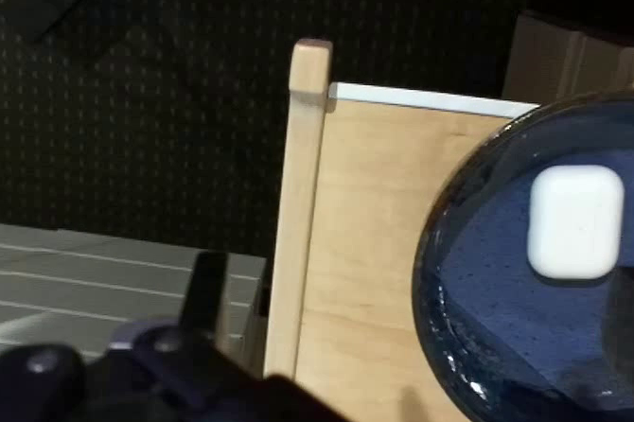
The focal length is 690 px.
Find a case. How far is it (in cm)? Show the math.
Pixel: (576, 220)
Endpoints: (571, 280), (579, 165)
Apparent size = sqrt((579 - 571)^2 + (280 - 165)^2) = 115 px
True size ≈ 6.3 cm
Distance from the camera = focal length * true size / apparent size = 690 * 6.3 / 115 = 37.8 cm
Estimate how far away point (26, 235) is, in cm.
101.6
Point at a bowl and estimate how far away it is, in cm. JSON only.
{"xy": [498, 322], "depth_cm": 38.9}
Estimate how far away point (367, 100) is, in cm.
37.0
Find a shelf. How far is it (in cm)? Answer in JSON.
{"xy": [376, 237], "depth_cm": 39.7}
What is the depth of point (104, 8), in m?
1.083
